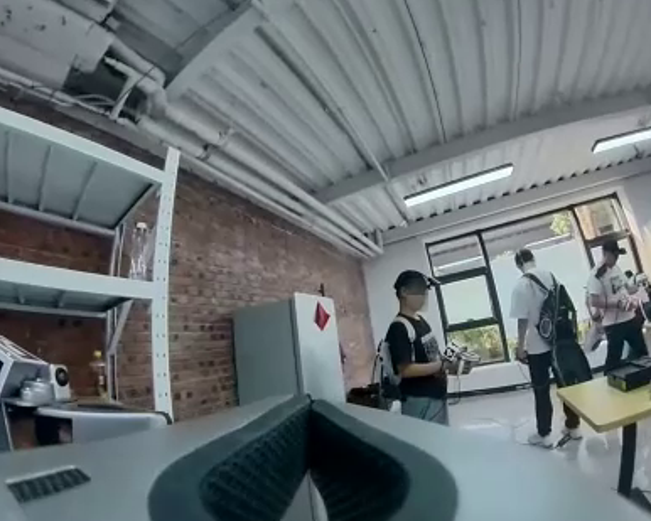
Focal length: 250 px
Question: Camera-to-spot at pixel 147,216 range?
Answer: 130 cm

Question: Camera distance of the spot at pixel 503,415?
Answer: 224 cm

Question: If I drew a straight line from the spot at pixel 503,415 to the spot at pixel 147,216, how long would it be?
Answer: 376 cm

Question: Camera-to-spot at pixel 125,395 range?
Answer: 94 cm

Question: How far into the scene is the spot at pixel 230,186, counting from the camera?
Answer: 197 cm

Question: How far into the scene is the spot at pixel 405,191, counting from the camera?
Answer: 309 cm

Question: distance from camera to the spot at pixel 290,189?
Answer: 204 cm

